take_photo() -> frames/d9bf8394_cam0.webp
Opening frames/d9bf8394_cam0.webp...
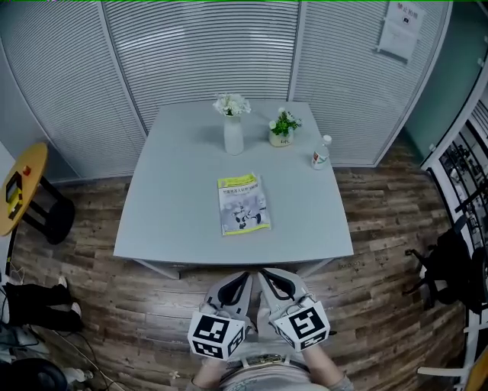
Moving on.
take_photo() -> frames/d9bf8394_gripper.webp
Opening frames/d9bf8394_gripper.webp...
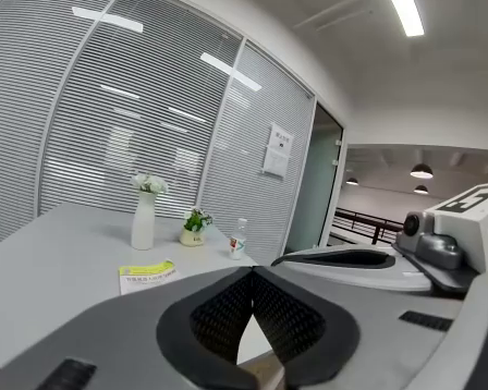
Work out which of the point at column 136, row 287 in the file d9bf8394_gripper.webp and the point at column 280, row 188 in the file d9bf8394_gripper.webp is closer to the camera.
the point at column 136, row 287 in the file d9bf8394_gripper.webp

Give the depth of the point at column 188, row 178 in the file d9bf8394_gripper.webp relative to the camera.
46.5 inches

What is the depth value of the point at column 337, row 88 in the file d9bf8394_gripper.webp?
78.3 inches

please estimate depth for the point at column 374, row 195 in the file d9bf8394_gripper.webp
138.2 inches

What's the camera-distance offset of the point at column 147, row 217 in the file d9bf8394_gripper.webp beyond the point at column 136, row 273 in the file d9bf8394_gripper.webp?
7.0 inches

